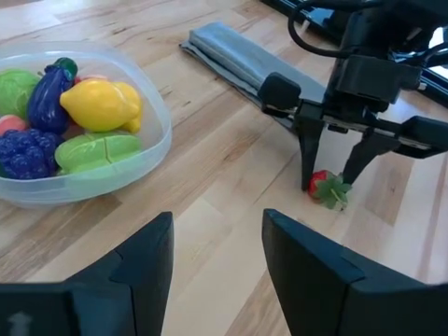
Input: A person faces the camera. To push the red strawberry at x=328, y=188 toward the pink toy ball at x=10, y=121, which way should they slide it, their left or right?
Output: Right
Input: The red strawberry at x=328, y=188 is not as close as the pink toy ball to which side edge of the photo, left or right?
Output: Left
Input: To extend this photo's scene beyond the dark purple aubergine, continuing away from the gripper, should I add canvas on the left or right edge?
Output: Left
